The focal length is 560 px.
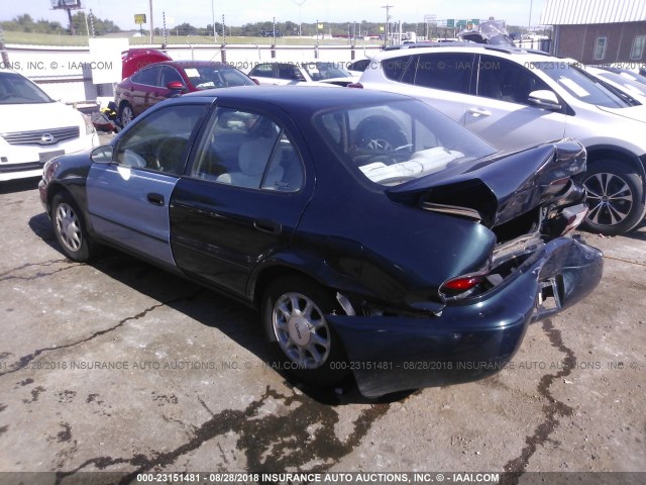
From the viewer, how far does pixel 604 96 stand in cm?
634

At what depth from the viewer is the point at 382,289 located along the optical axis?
2689mm

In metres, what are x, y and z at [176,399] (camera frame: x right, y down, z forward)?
(-0.83, 0.89, 3.18)

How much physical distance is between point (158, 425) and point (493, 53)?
5.68m

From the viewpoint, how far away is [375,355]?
8.93ft

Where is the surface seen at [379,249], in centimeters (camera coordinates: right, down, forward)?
(27, 3, 268)

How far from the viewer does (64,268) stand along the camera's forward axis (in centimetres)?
501

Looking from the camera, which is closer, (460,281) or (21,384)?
(460,281)

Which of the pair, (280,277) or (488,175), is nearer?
(488,175)

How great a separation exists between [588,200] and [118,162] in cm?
469

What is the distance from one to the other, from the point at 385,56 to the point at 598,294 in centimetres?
474

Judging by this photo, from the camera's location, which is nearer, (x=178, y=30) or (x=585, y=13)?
(x=585, y=13)

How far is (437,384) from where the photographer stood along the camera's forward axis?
9.00ft

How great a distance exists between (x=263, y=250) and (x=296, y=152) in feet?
1.93

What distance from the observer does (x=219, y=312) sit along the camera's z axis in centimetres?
418

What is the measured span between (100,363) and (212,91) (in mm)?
1990

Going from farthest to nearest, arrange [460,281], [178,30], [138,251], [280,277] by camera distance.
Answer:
[178,30] > [138,251] > [280,277] > [460,281]

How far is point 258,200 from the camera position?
327cm

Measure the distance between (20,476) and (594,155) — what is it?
5.74 m

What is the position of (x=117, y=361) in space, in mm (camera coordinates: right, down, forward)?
(-1299, 750, 3551)

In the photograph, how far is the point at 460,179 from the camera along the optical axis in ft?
8.67

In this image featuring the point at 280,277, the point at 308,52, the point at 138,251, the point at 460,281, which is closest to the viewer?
the point at 460,281

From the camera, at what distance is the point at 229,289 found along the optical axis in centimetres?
360
